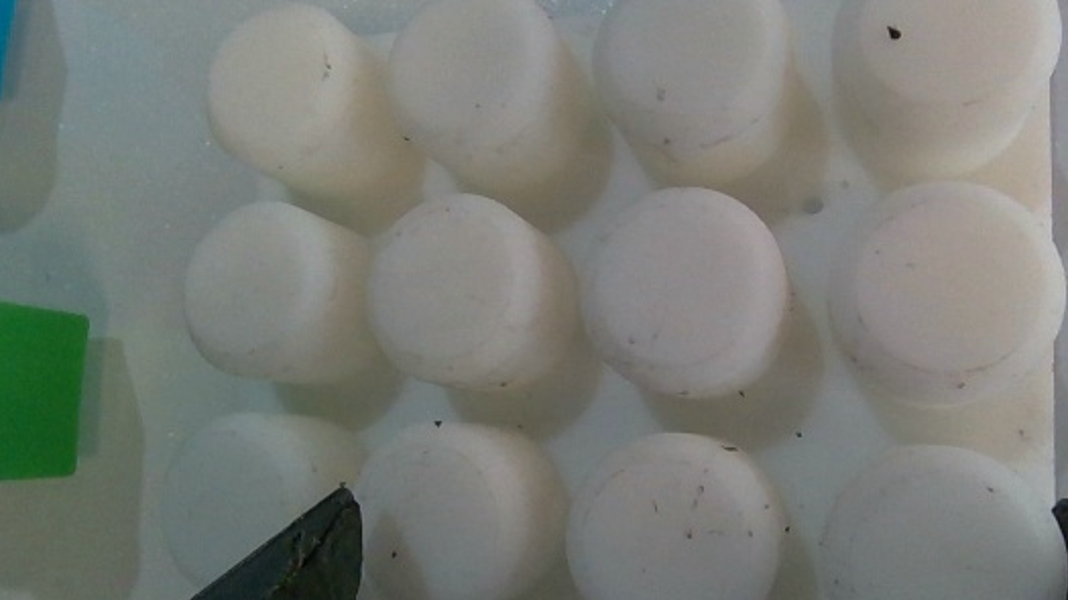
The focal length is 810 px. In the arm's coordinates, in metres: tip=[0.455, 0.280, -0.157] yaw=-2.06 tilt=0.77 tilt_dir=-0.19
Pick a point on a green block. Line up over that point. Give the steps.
Green block: pixel (35, 346)
Spot straight below the gripper: (698, 533)
Error right in the picture ~ -0.123 m
Error up in the picture ~ 0.031 m
Picture right, in the arm's axes = (cos(yaw), sin(yaw)) = (cos(-2.06), sin(-2.06)) = (-0.470, -0.883)
Picture up, in the arm's axes = (-sin(yaw), cos(yaw)) = (0.883, -0.470)
Move = error right * picture right + error up * picture up = -0.123 * (-0.470, -0.883) + 0.031 * (0.883, -0.470) = (0.085, 0.094) m
Target = tip + move = (0.455, 0.280) + (0.085, 0.094) = (0.540, 0.374) m
Distance to move = sqrt(0.085**2 + 0.094**2) = 0.127 m
Lined up before moving (within 0.02 m)? 0.127 >= 0.02, so no
